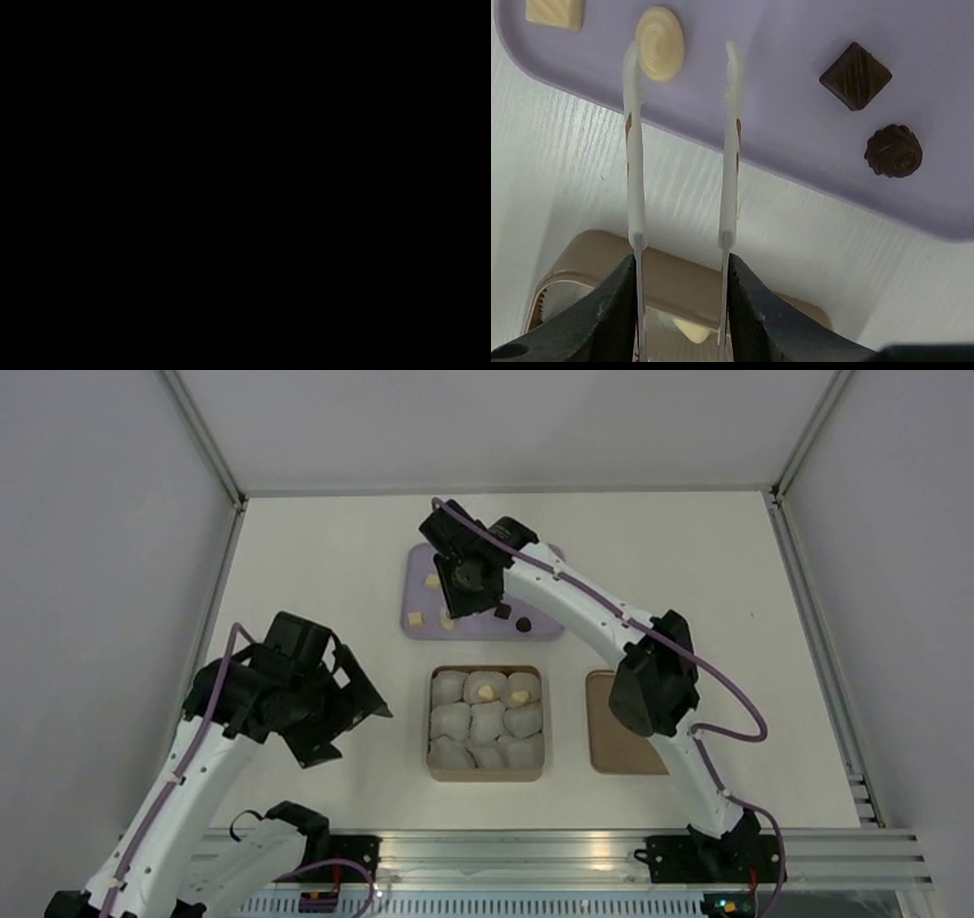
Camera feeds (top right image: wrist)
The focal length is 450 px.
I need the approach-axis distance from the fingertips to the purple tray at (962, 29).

roughly 132 millimetres

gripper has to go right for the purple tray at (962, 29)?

yes

